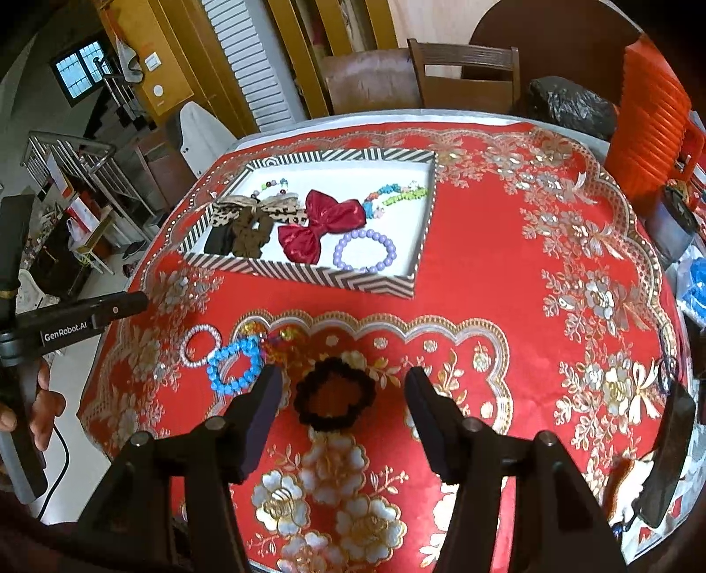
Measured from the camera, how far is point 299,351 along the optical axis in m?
0.253

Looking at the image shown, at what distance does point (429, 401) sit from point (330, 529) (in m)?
0.166

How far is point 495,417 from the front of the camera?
0.179 m

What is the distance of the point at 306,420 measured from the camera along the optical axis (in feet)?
0.706

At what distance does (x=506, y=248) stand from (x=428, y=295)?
114 mm

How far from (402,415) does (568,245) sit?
11.15 inches

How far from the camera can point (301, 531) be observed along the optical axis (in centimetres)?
16.2

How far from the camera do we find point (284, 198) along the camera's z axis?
13.38 inches

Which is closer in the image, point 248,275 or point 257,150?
point 248,275

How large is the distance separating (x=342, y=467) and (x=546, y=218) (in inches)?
14.55

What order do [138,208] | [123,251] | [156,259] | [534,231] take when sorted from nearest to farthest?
[534,231] → [156,259] → [138,208] → [123,251]

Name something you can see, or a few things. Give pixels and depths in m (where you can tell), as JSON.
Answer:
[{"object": "purple bead bracelet", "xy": [364, 251]}, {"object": "striped tray", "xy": [309, 276], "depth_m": 0.276}, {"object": "black bag", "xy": [569, 108]}, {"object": "blue bead bracelet", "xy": [236, 366]}, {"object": "red bow", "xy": [327, 225], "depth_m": 0.311}, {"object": "black scrunchie", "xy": [336, 395], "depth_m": 0.222}]

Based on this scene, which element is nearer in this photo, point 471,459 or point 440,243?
point 471,459

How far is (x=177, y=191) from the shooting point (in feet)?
3.299

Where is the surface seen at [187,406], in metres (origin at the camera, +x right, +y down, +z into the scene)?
(-0.170, 0.116, 0.247)

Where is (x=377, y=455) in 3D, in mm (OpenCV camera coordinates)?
(28, 122, 188)

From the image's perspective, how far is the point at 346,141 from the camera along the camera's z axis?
0.468 metres

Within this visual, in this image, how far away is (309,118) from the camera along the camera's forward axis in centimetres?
117.1
